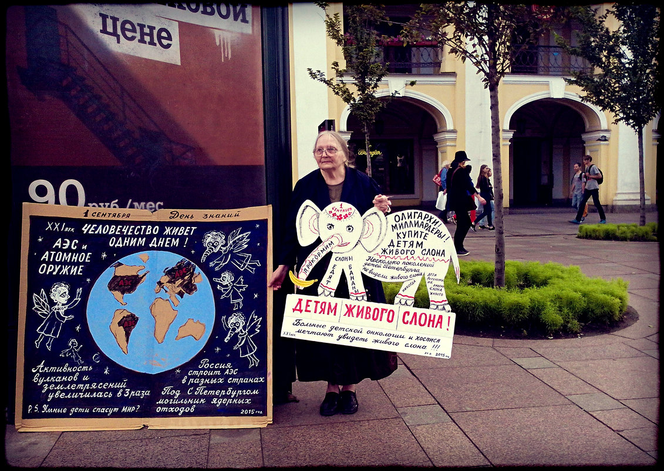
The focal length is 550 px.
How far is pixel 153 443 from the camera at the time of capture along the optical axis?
9.41 ft

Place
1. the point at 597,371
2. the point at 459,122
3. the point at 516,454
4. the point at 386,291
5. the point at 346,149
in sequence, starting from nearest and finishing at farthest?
the point at 516,454
the point at 346,149
the point at 597,371
the point at 386,291
the point at 459,122

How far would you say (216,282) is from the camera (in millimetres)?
3053

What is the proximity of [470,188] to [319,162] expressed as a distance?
5828 mm

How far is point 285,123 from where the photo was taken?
3.29 metres

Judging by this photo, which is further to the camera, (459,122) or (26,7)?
(459,122)

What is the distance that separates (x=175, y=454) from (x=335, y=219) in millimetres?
1469

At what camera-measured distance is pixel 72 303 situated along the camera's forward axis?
2975mm

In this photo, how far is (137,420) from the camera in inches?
116

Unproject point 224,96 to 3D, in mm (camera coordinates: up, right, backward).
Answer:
(795, -614, -3168)

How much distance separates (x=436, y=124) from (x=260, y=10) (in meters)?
17.9

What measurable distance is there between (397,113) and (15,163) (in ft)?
63.0

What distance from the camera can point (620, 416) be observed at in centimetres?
314

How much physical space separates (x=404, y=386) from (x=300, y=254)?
123 centimetres

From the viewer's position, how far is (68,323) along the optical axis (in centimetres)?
296

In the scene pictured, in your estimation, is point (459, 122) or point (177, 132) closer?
point (177, 132)

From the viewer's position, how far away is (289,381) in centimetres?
342

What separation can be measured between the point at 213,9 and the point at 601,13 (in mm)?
11319

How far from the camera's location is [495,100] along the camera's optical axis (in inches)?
229

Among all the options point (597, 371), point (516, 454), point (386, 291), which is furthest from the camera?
point (386, 291)

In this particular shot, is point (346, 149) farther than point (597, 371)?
No

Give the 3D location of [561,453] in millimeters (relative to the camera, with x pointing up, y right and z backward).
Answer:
(-1073, 1131, -2732)

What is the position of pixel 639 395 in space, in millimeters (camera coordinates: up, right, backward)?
(-993, 1910, -3449)
